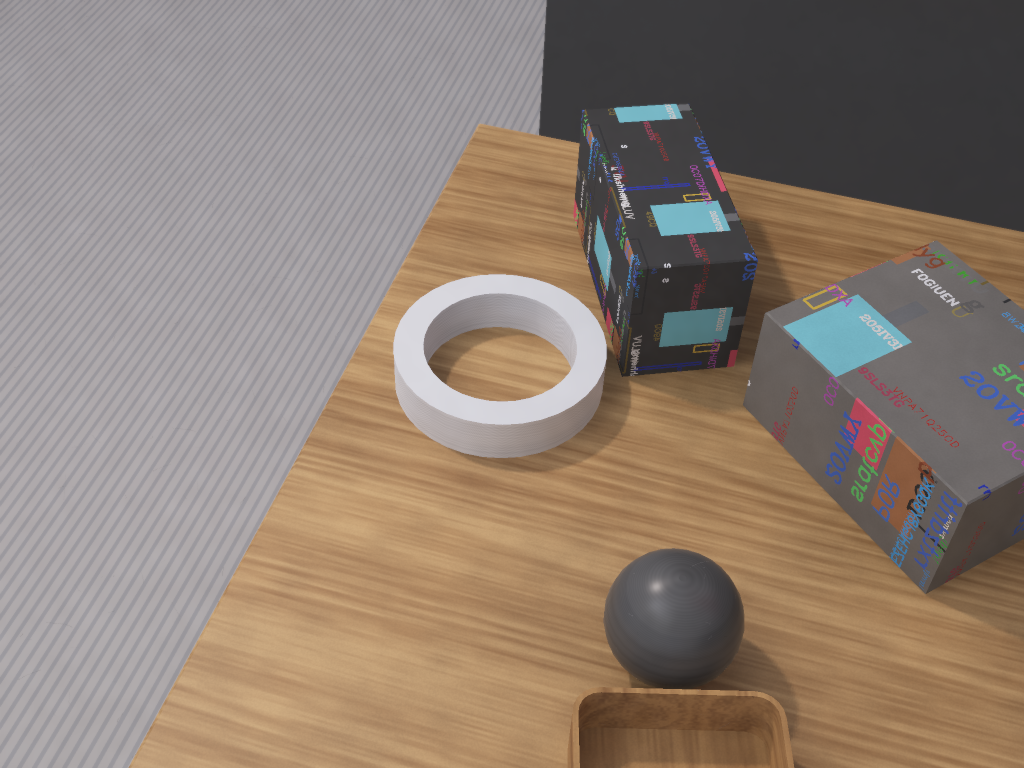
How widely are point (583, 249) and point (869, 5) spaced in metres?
0.33

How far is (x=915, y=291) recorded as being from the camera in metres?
0.60

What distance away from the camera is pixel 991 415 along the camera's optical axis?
55.1 cm

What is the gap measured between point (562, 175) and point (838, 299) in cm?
22.3

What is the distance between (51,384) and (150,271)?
24.4cm

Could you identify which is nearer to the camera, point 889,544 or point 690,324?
point 889,544

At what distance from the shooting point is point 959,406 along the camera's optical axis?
55.4 centimetres

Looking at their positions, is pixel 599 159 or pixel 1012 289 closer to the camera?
pixel 599 159

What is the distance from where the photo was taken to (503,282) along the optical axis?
26.02 inches

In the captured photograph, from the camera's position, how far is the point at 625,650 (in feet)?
1.64

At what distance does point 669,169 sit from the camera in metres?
0.65

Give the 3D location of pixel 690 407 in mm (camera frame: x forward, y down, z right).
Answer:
(637, 12, 89)

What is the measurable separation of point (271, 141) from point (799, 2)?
1316 millimetres

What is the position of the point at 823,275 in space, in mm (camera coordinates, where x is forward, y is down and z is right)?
(710, -60, 174)

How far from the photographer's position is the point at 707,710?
1.638 feet

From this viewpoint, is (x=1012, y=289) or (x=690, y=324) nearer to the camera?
(x=690, y=324)

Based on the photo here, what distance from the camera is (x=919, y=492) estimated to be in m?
0.54
